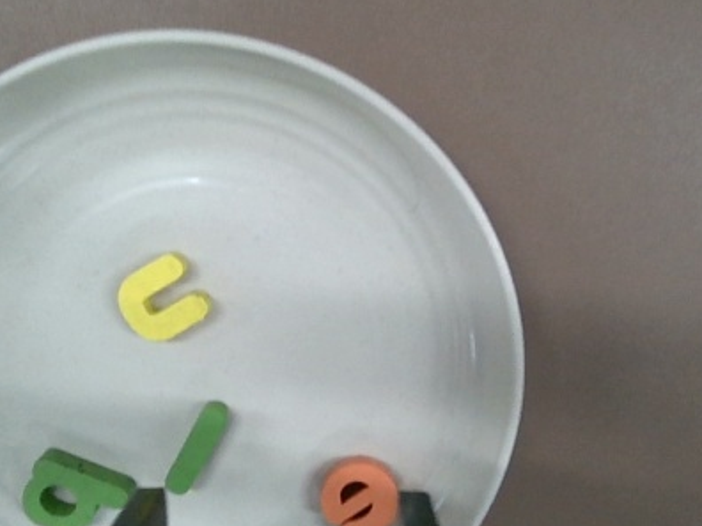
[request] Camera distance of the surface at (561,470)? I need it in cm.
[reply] Approximately 23.5 centimeters.
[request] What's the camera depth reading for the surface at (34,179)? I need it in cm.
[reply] Approximately 20.1 centimeters.
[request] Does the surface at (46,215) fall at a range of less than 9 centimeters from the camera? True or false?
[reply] False.
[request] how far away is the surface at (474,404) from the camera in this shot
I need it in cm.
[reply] Approximately 21.4 centimeters.
